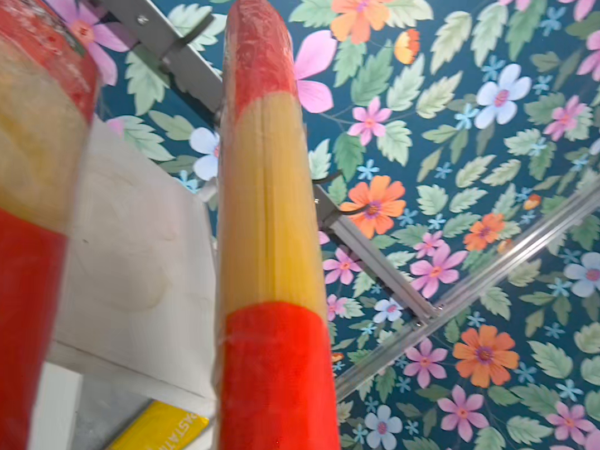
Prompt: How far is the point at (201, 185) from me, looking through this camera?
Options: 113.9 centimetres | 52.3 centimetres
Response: 52.3 centimetres

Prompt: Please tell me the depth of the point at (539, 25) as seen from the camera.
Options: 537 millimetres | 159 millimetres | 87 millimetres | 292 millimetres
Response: 537 millimetres

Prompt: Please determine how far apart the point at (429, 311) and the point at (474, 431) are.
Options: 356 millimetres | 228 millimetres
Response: 228 millimetres

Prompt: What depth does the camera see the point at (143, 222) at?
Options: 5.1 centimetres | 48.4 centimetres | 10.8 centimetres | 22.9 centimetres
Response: 22.9 centimetres

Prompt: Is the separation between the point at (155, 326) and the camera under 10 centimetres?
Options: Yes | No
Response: No

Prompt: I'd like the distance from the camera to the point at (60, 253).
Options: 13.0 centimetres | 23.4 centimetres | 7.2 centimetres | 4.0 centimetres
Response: 13.0 centimetres

